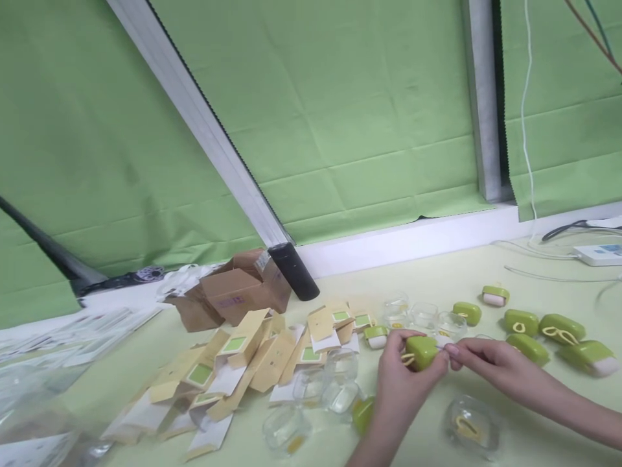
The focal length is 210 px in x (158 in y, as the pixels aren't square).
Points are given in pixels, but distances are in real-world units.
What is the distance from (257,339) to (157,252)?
71.4cm

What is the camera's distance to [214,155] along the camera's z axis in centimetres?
66.4

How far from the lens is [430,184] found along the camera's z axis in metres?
0.60

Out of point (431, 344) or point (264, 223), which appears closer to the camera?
point (431, 344)

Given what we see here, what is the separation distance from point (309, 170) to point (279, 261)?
367 millimetres

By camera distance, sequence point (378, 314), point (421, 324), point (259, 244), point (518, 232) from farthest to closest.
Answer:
point (259, 244)
point (518, 232)
point (378, 314)
point (421, 324)

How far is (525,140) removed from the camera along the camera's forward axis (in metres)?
0.43

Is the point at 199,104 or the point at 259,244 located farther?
the point at 259,244

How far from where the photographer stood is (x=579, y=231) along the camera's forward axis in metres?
0.46

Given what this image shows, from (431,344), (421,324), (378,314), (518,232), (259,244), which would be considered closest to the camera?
(431,344)

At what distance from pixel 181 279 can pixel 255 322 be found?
36.9 cm

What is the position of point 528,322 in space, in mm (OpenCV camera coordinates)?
(347, 191, 270)

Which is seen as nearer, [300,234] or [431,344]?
[431,344]

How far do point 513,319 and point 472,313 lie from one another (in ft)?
0.20

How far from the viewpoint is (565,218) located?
483 mm

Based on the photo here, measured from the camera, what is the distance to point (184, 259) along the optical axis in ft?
3.03

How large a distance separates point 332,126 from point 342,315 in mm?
648

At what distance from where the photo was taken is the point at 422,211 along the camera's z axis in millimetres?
652

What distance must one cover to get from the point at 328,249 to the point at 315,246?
48mm

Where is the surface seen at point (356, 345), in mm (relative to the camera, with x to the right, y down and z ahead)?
(88, 288, 396)

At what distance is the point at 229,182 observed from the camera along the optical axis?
69.4 cm

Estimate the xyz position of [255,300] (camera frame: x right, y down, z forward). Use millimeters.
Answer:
(-135, 228, 577)

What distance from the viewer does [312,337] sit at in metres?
0.42
